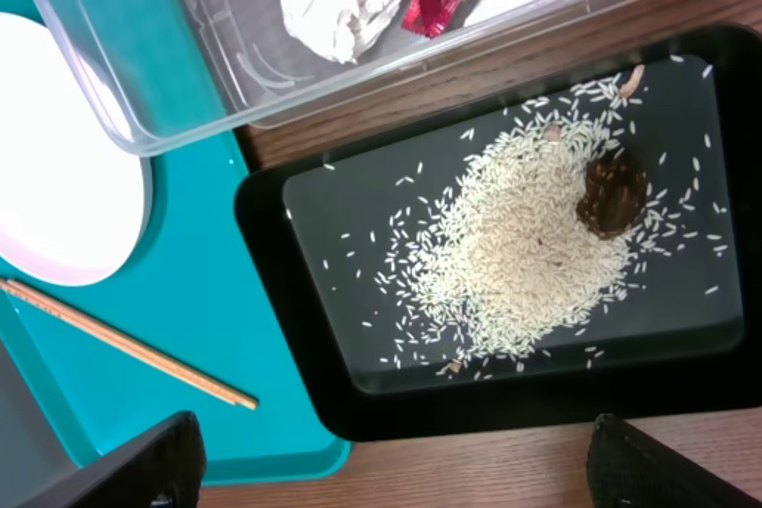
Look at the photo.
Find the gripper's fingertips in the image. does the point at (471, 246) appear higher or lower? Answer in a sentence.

In the image, the point at (471, 246) appears higher than the gripper's fingertips.

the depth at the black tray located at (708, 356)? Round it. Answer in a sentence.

The depth is 28cm.

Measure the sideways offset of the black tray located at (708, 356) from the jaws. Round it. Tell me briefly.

Approximately 18cm to the right.

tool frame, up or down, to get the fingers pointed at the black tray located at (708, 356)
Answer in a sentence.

Move the gripper down.

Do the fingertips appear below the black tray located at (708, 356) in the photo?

Yes.

